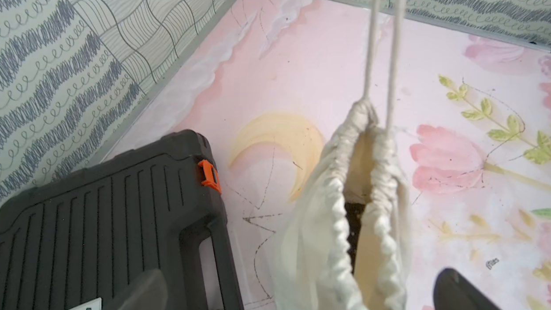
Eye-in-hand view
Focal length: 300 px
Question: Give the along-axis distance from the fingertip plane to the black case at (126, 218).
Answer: 20.5 cm

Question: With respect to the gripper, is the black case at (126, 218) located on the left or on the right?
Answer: left

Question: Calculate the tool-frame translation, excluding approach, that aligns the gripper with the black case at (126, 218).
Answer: left by 20.7 cm, then down by 17.3 cm

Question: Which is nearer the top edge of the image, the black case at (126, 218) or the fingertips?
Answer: the black case at (126, 218)

